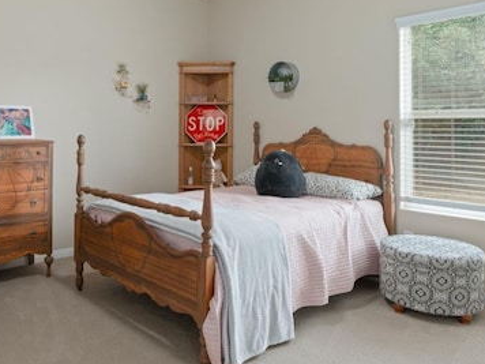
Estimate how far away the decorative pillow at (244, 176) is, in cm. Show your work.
Opposite edges: (233, 184), (259, 164)
Real size: about 31.6 cm
Apparent size = sqrt((259 - 233)^2 + (184 - 164)^2) = 33 px
Focal length: about 440 px
Depth = focal length * real size / apparent size = 440 * 31.6 / 33 = 421.3 cm
